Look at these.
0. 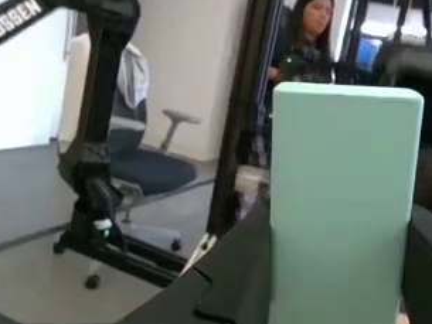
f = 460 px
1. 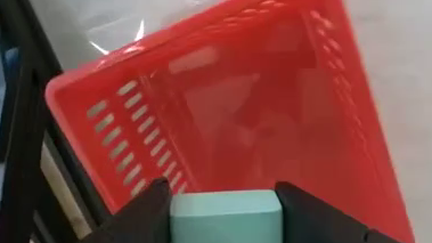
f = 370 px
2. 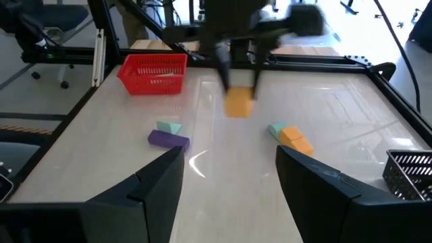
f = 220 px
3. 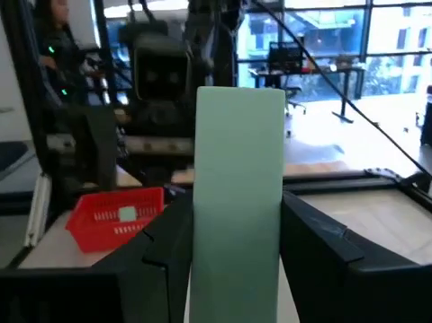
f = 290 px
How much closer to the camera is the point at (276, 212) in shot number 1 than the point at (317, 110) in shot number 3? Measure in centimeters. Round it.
395 centimetres
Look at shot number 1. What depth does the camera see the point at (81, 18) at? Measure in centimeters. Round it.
20 centimetres
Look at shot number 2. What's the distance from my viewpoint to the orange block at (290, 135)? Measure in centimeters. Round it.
39 centimetres
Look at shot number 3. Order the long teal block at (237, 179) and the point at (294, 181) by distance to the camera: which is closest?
The long teal block at (237, 179)
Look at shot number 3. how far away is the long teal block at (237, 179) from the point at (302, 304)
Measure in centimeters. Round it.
4 centimetres
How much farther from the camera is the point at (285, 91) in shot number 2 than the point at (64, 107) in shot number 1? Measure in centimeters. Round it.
38 centimetres
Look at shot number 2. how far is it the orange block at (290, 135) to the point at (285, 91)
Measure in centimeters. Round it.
18 centimetres
